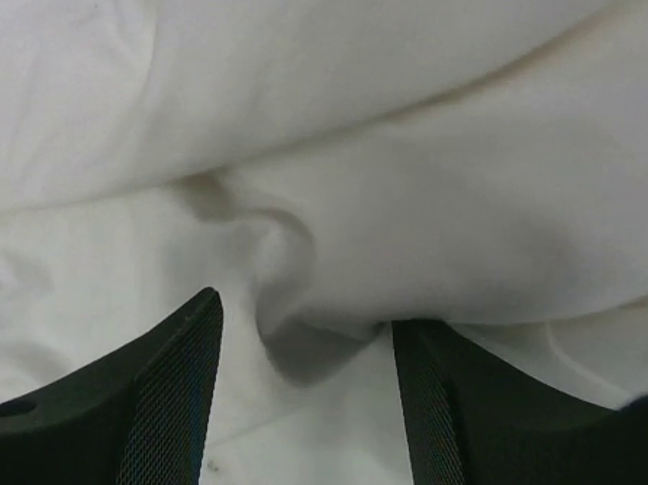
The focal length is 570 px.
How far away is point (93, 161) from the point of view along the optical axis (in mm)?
154

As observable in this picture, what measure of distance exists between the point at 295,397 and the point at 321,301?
0.04 m

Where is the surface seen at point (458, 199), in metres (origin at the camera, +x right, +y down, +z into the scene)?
(0.031, -0.010, 0.130)

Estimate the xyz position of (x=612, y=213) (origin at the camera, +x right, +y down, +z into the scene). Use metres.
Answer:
(0.060, -0.006, 0.117)

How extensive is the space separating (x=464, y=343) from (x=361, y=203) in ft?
0.16

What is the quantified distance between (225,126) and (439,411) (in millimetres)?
77

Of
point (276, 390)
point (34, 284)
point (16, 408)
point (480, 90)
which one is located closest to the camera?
point (16, 408)

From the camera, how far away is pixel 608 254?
11.8 centimetres

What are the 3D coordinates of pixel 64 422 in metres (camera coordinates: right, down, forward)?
(-0.031, 0.021, 0.067)

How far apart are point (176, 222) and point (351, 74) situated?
71mm

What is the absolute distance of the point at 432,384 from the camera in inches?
3.66

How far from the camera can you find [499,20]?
0.11 meters

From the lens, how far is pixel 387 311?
0.480ft

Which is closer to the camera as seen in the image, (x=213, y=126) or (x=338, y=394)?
(x=213, y=126)

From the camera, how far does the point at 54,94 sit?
0.508ft

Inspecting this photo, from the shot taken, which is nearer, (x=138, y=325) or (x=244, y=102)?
(x=244, y=102)

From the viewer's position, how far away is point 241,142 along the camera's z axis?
0.13 metres

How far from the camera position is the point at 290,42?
0.378 feet

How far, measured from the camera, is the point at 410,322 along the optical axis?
120mm

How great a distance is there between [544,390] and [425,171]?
2.49 inches

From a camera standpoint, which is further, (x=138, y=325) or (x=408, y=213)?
(x=138, y=325)

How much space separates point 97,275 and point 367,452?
0.10m

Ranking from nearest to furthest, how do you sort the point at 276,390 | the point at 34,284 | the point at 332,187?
the point at 332,187, the point at 276,390, the point at 34,284
